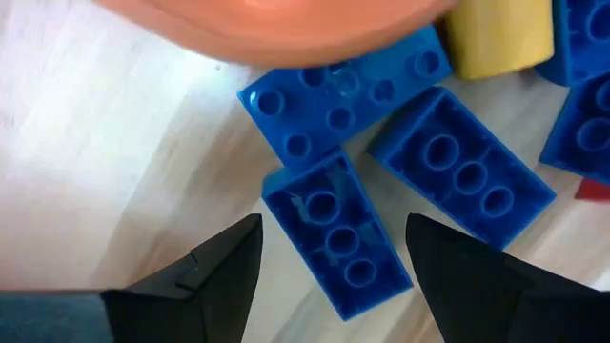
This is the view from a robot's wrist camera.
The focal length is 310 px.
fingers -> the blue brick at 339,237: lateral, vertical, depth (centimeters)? 0.1 cm right, 0.4 cm down, 0.1 cm forward
